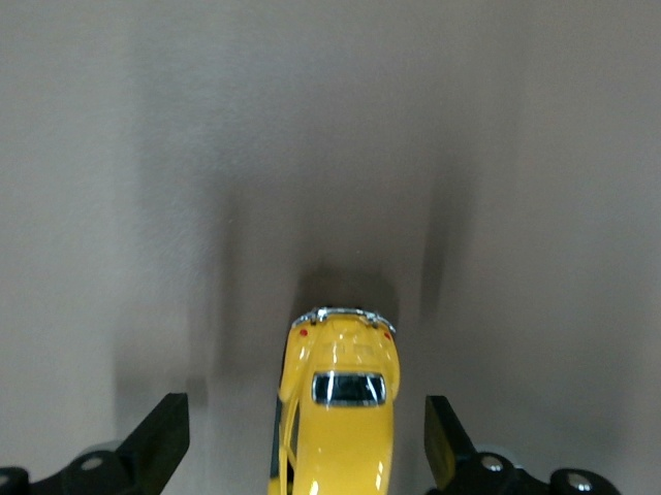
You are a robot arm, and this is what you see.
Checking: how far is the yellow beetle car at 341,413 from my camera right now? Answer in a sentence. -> The yellow beetle car at 341,413 lies at roughly 0.124 meters from the camera.
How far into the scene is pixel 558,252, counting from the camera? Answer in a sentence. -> The z-distance from the camera to pixel 558,252 is 0.168 meters.
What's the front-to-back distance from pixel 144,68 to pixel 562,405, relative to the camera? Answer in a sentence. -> The distance from the camera to pixel 562,405 exceeds that to pixel 144,68 by 0.044 meters.
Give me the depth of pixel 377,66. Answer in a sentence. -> From the viewpoint of this photo, pixel 377,66 is 0.147 meters away.
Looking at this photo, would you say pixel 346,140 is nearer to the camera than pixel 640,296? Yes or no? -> yes
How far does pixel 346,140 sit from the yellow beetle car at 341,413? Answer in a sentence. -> Measured in 3D, the distance from the yellow beetle car at 341,413 to pixel 346,140 is 0.095 meters.
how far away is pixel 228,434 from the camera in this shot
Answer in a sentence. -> The estimated depth of pixel 228,434 from the camera is 0.161 meters.
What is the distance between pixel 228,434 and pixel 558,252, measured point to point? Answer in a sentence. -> From pixel 228,434 to pixel 558,252 it is 0.156 meters.
